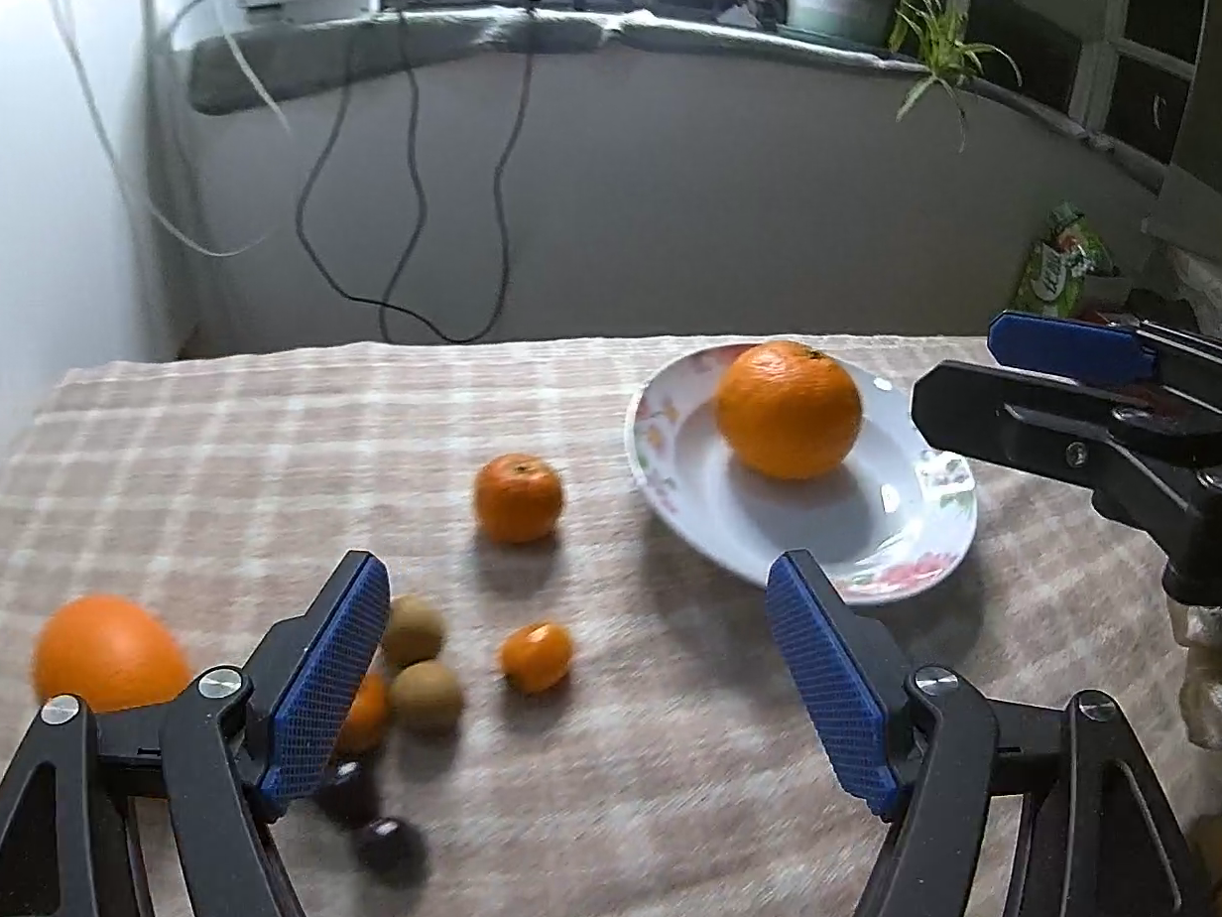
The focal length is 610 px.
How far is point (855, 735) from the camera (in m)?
0.069
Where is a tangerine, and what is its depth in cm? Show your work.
Pixel: (520, 496)
Opposite edges: (518, 453), (518, 545)
Size in pixels = 545 − 453 = 92 px
Actual size ≈ 3.9 cm
Distance = focal length × actual size ÷ size in pixels = 610 × 3.9 ÷ 92 = 25.9 cm
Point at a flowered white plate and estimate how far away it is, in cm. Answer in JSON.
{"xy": [828, 531], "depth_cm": 26.9}
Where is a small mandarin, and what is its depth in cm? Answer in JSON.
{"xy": [536, 654], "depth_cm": 20.0}
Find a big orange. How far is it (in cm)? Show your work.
Pixel: (789, 407)
Opposite edges: (755, 474), (817, 350)
Size in pixels = √((817 − 755)² + (474 − 350)²) = 139 px
Actual size ≈ 6.6 cm
Distance = focal length × actual size ÷ size in pixels = 610 × 6.6 ÷ 139 = 29.0 cm
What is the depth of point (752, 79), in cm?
56.6
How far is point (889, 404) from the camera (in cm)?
31.5
